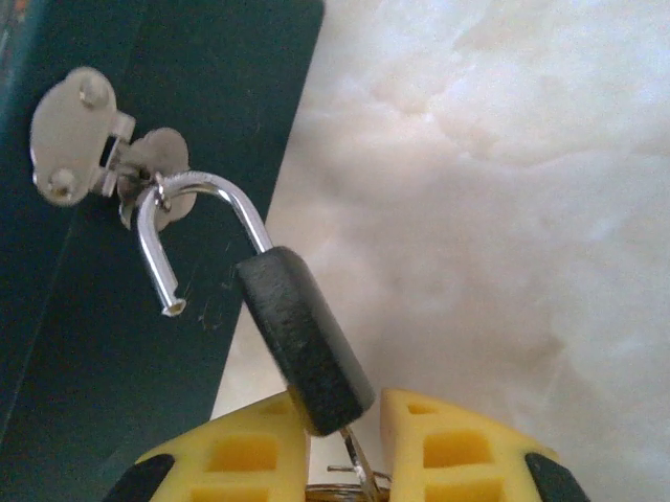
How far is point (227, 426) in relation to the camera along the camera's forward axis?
2.86 inches

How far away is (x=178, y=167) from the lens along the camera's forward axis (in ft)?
0.29

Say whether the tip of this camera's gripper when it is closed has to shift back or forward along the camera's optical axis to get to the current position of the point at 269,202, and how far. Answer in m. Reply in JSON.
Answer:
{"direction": "forward", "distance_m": 0.034}

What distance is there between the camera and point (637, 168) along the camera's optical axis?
93 millimetres

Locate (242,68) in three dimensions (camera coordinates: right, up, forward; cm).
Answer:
(-2.3, 4.6, 10.1)

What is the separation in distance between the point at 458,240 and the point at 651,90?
5.6 cm

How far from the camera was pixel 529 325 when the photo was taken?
0.10 metres

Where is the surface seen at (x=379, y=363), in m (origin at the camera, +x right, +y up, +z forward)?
(0.011, -0.028, 0.106)

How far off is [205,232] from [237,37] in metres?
0.05

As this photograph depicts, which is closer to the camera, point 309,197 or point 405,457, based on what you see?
point 405,457

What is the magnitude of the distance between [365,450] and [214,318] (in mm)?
53

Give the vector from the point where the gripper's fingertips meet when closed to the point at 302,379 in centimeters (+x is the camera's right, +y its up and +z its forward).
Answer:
(-0.6, 1.6, -2.8)

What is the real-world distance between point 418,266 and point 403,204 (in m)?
0.02

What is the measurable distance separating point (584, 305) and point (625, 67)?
0.06 m

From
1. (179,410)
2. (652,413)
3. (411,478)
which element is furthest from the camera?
(179,410)

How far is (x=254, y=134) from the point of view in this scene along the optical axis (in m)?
0.11

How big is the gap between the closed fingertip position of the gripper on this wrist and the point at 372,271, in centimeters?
3.7

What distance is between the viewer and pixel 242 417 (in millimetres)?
76

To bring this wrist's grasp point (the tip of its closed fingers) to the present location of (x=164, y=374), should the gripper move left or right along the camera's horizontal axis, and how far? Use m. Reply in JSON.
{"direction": "left", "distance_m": 0.043}

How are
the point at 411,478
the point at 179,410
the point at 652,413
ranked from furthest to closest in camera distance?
the point at 179,410, the point at 652,413, the point at 411,478

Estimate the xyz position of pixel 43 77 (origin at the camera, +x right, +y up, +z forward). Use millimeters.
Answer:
(-44, 27, 62)

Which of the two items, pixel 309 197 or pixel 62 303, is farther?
pixel 309 197

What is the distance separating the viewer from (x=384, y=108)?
0.12m

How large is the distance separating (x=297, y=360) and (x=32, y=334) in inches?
1.78

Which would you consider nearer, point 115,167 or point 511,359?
point 115,167

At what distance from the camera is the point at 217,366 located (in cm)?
12.2

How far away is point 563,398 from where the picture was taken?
9.0 cm
